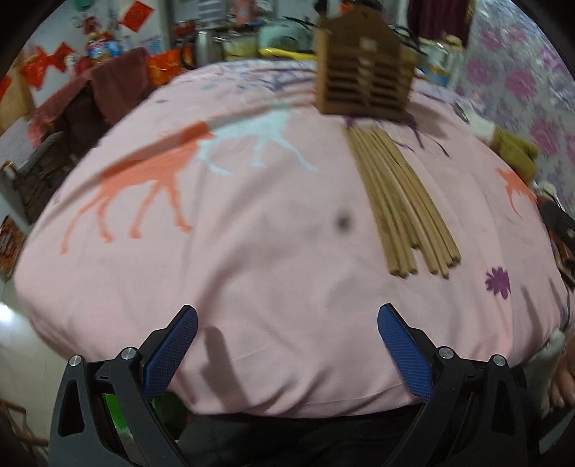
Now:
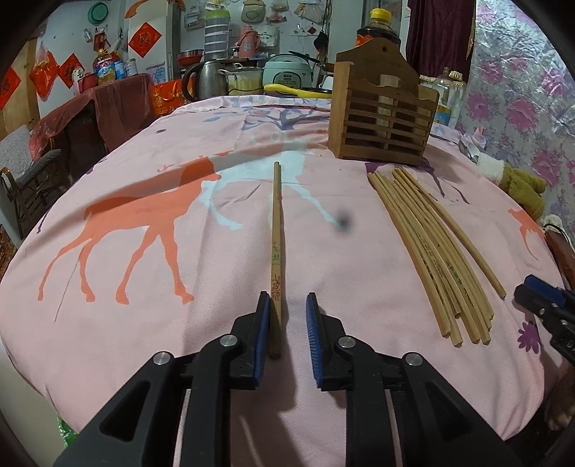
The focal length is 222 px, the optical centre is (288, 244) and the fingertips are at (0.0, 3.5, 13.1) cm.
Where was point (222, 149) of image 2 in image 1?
[216, 113]
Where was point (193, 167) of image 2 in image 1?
[191, 130]
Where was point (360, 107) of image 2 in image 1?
[340, 69]
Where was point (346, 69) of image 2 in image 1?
[324, 36]
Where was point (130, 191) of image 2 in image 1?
[137, 155]
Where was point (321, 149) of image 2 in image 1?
[307, 108]
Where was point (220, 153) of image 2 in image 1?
[214, 116]
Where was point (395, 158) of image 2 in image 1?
[377, 114]
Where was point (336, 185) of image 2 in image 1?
[315, 137]
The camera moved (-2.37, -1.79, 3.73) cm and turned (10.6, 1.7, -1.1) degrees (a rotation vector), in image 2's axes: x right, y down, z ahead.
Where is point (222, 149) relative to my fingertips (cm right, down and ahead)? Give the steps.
In image 1: (216, 113)
Lens distortion: too large to triangulate
Depth ≈ 27.3 cm
Right of the camera ≈ -9.1 cm
Down from the camera ≈ -12.9 cm
From the fingertips = (right, down, depth) - fingertips = (-9.1, -12.9, 27.3) - (0.0, 3.5, 13.1) = (-9.1, -16.4, 14.2) cm
Would closing now pinch that exact spot? no
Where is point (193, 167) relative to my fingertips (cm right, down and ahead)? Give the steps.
In image 1: (191, 130)
Lens distortion: too large to triangulate
Depth ≈ 22.0 cm
Right of the camera ≈ -10.6 cm
Down from the camera ≈ -8.6 cm
From the fingertips = (right, down, depth) - fingertips = (-10.6, -8.6, 22.0) - (0.0, 3.5, 13.1) = (-10.6, -12.1, 8.9) cm
Would closing now pinch that exact spot? no
